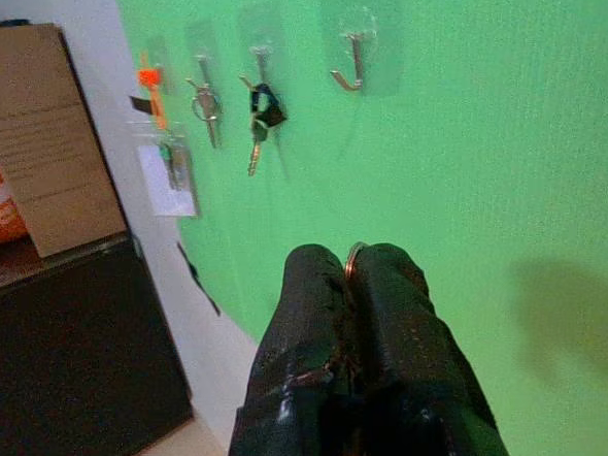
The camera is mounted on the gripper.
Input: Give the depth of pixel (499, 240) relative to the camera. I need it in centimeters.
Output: About 17.0 centimeters
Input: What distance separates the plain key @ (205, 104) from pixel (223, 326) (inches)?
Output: About 12.9 inches
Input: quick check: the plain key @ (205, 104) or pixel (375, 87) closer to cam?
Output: Pixel (375, 87)
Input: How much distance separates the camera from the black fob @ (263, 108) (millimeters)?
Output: About 263 millimeters
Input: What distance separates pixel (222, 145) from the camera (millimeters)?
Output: About 346 millimeters
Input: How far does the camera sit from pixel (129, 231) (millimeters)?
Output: About 834 millimeters
